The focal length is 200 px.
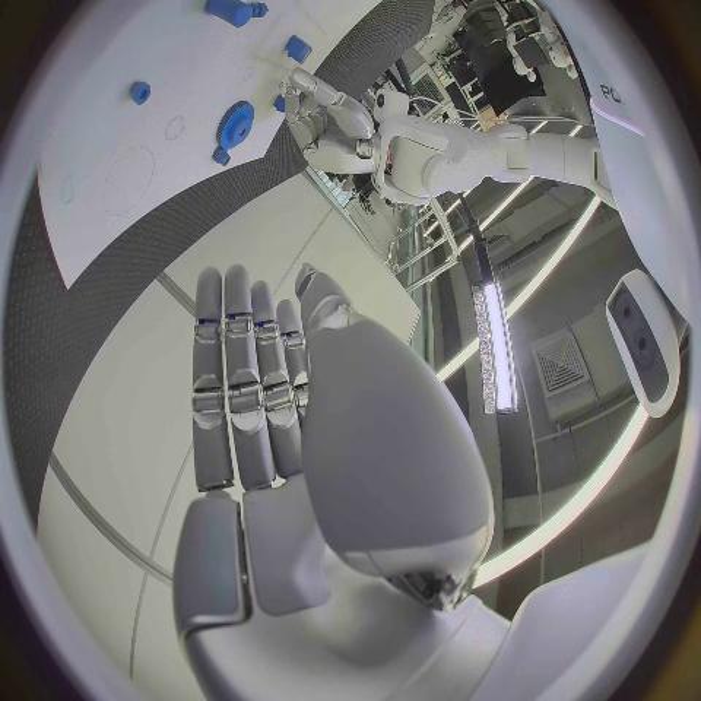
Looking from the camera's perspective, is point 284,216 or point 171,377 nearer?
point 171,377

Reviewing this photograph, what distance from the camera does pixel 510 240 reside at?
2.347 meters

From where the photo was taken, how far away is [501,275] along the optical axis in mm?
2456

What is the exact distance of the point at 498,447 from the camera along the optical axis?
1869mm

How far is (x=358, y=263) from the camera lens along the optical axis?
1.335 meters

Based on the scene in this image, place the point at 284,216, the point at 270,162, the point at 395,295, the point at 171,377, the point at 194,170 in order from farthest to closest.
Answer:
the point at 395,295
the point at 284,216
the point at 171,377
the point at 270,162
the point at 194,170

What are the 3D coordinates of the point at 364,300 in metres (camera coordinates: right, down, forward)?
(0.145, -0.285, 1.388)

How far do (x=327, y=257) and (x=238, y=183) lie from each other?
39.56 inches

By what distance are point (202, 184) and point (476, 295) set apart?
0.790 m

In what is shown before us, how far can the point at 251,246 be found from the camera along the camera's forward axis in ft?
3.566

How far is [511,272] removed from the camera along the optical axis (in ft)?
7.500

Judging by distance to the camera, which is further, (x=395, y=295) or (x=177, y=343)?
(x=395, y=295)

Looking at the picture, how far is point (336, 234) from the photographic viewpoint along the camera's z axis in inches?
49.68

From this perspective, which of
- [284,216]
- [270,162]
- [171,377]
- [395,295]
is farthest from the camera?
[395,295]

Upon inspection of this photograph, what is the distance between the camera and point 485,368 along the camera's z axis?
554 mm

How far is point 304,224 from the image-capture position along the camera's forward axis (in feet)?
3.910

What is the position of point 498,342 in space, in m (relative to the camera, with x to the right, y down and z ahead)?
(0.512, -0.020, 0.537)

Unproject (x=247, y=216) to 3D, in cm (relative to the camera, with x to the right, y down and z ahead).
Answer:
(-60.5, -67.1, 105.2)

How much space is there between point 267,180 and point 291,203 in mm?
855

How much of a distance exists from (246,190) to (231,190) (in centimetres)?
6.7

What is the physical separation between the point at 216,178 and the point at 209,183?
0.049 feet

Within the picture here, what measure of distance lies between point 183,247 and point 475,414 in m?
2.976

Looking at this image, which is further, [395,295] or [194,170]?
[395,295]
